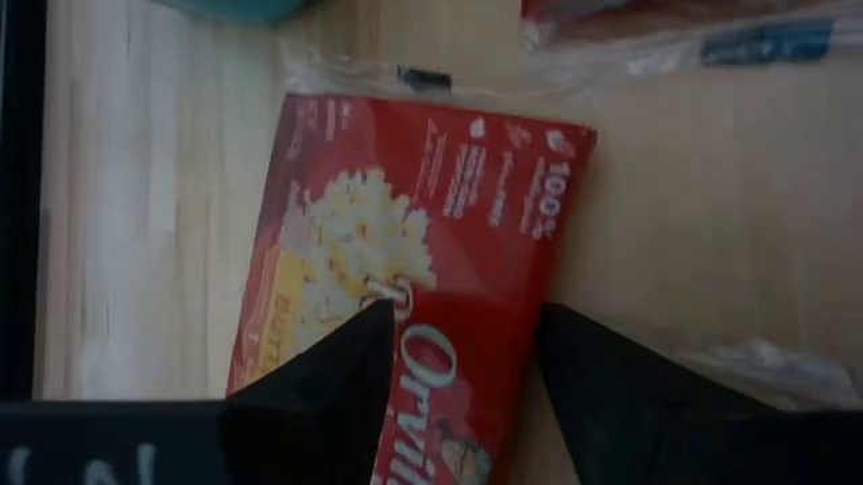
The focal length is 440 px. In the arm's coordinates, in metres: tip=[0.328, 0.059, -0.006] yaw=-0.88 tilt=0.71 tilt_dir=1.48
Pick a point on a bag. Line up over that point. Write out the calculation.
Bag: pixel (403, 310)
Spot straight below the gripper: (475, 322)
Error right in the picture ≈ -0.013 m
Error up in the picture ≈ 0.003 m
Picture right, in the arm's axes = (cos(yaw), sin(yaw)) = (cos(-0.88), sin(-0.88)) = (0.637, -0.771)
Picture up, in the arm's axes = (-sin(yaw), cos(yaw)) = (0.771, 0.637)
Move = error right × picture right + error up × picture up = -0.013 × (0.637, -0.771) + 0.003 × (0.771, 0.637) = (-0.006, 0.012) m
Target = tip + move = (0.328, 0.059) + (-0.006, 0.012) = (0.322, 0.071) m
Distance to move = √((-0.006)² + 0.012²) = 0.013 m
Lined up already (within 0.02 m)? 0.013 < 0.02, so yes
